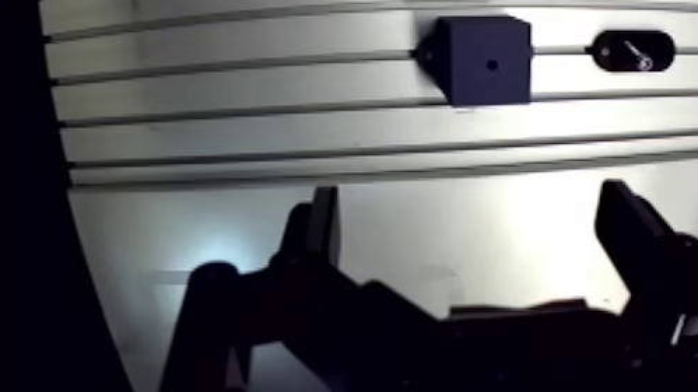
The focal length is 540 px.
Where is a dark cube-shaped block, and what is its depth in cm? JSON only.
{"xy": [476, 51], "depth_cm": 46.4}
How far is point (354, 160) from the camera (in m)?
0.57
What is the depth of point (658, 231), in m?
0.13
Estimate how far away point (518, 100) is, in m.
0.48
